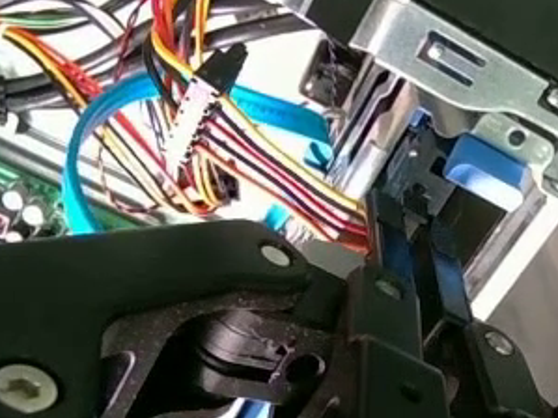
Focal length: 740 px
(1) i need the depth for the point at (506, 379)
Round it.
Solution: I'd say 11 centimetres.
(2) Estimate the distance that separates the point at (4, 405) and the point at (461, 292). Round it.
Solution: The distance is about 9 centimetres.
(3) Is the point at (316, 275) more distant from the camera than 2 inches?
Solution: Yes.
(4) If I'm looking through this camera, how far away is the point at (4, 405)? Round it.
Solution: It's 7 centimetres away.
